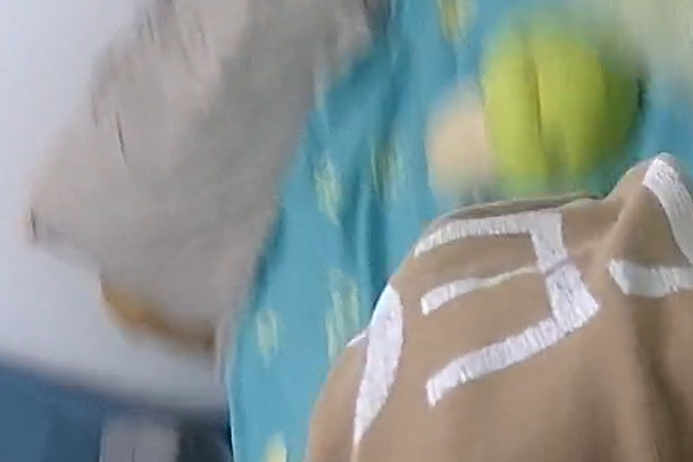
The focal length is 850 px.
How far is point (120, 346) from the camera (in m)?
1.461
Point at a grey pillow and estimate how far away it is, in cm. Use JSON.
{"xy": [158, 183], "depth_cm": 111.8}
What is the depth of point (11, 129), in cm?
124.2
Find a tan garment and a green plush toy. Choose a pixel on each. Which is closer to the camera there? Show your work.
Tan garment: pixel (586, 377), depth ≈ 9.0 cm
Green plush toy: pixel (556, 106), depth ≈ 53.5 cm
Compare the depths: 9.0 < 53.5
Closer: tan garment
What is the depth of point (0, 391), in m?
1.411
